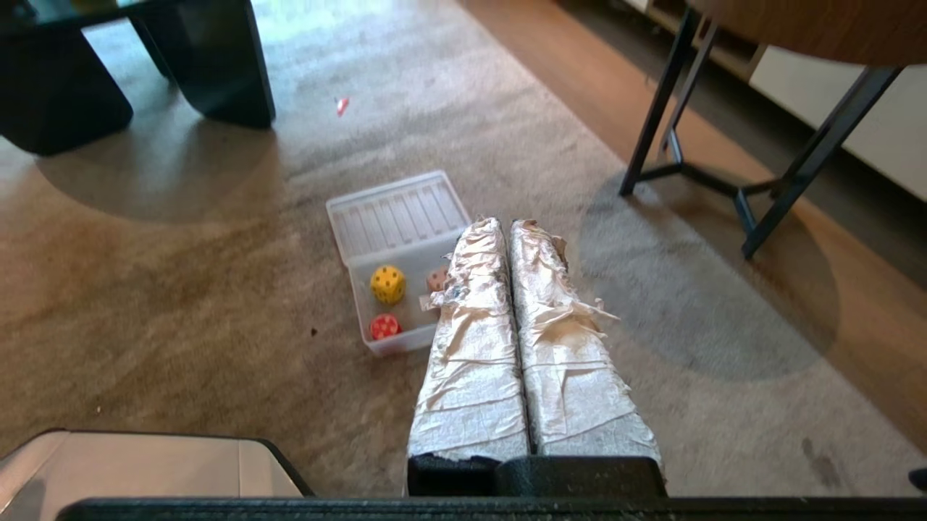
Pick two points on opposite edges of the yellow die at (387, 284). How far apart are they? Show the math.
Actual size ~ 6.8 cm
Edges: (384, 302), (391, 265)
Apparent size = sqrt((391 - 384)**2 + (302 - 265)**2) = 38 px
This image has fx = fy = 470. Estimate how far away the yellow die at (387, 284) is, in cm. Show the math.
Depth = focal length * actual size / apparent size = 470 * 6.8 / 38 = 84.1 cm
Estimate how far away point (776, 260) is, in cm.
94.4
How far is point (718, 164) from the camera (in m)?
1.114
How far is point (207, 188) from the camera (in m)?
1.047
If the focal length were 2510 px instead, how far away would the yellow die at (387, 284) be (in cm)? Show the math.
Depth = focal length * actual size / apparent size = 2510 * 6.8 / 38 = 449.2 cm
